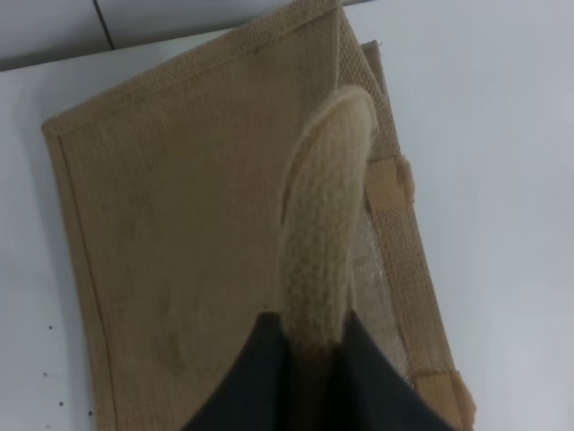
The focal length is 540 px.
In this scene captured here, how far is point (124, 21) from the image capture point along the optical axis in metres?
0.453

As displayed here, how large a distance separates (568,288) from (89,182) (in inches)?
14.75

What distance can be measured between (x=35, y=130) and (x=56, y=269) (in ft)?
0.373

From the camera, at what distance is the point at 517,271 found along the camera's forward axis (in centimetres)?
42.3

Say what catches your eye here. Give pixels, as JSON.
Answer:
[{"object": "handle", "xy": [323, 233]}]

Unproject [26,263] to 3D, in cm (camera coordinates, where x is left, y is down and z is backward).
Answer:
(20.2, 3.9, -42.9)

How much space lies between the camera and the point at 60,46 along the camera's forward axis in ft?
1.526

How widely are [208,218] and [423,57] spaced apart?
0.215m

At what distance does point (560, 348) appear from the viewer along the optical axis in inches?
16.46

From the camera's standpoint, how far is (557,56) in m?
0.446

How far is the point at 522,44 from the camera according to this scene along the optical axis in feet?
1.458

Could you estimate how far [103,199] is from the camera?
40.9 centimetres

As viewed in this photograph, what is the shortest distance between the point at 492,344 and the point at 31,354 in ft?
1.148

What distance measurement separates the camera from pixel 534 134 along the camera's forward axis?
0.436m

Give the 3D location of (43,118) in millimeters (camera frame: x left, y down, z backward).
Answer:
(196, -76, -445)
